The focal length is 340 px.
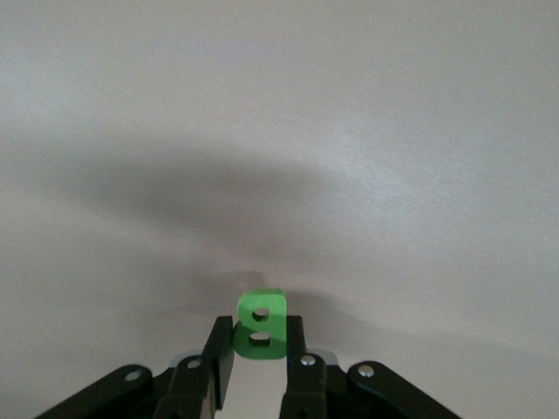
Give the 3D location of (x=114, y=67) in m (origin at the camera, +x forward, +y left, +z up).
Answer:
(0.170, 0.085, 0.073)

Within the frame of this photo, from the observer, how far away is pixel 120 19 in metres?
0.17

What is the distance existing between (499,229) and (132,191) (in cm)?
19.3

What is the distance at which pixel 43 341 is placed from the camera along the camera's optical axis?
0.600 ft

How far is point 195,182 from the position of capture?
17.5cm

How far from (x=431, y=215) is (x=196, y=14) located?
0.16 meters

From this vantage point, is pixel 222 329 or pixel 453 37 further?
pixel 453 37

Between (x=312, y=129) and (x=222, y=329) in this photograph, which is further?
(x=312, y=129)

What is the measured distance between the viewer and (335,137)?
173 mm

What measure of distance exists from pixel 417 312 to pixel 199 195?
5.18 inches

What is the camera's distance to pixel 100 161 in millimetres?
175

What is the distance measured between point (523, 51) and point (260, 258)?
0.558 ft

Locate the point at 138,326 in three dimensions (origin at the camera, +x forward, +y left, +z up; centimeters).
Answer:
(18.2, 7.7, -6.2)

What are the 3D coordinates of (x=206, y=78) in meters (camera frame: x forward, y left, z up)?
(0.171, 0.038, 0.067)

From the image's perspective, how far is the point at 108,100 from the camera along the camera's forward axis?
0.17 m

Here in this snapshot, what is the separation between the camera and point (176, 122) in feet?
0.57

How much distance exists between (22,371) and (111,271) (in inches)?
3.00

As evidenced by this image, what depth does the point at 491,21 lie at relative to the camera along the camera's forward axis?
167 mm

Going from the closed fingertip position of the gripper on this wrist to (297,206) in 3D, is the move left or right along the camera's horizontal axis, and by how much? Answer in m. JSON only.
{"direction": "right", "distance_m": 0.019}

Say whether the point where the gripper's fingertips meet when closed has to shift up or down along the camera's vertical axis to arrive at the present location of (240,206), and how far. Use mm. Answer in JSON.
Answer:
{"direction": "up", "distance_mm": 62}

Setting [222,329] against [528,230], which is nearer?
[222,329]

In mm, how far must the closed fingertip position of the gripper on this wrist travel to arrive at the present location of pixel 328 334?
41

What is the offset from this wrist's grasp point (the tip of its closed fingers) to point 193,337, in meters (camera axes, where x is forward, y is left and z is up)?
(0.019, 0.037, -0.009)

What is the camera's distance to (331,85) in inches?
6.72

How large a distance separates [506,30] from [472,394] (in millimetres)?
193
